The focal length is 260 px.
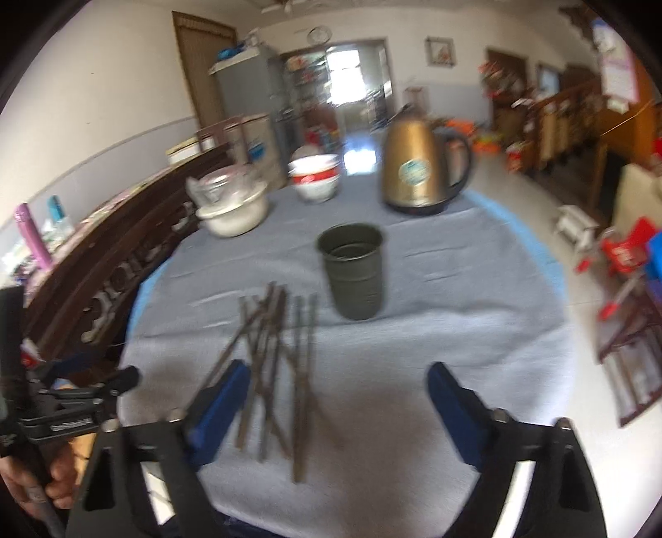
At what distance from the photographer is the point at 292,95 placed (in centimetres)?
335.1

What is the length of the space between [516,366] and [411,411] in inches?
6.08

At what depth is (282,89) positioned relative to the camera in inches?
94.09

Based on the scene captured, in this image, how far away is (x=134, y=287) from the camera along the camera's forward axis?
1.614ft

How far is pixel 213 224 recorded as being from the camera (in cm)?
51.8

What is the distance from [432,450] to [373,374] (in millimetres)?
120

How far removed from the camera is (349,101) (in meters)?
3.381

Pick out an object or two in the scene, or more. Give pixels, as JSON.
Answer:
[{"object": "dark holder cup", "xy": [353, 275]}]

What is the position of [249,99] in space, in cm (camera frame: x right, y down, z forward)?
(-95.7, -213.7, 210.8)

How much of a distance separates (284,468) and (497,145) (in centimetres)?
459.7

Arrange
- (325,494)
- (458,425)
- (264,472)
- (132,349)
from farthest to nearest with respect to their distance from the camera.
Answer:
1. (132,349)
2. (264,472)
3. (325,494)
4. (458,425)

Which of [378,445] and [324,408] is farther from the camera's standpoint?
[324,408]

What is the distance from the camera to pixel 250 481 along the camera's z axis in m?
0.201

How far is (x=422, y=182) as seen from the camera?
42.9cm

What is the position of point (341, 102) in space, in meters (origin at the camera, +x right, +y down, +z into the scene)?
(0.095, -3.178, 3.405)

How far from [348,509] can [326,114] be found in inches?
183.44

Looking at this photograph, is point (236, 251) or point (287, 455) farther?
point (236, 251)

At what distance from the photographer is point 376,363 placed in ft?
1.010
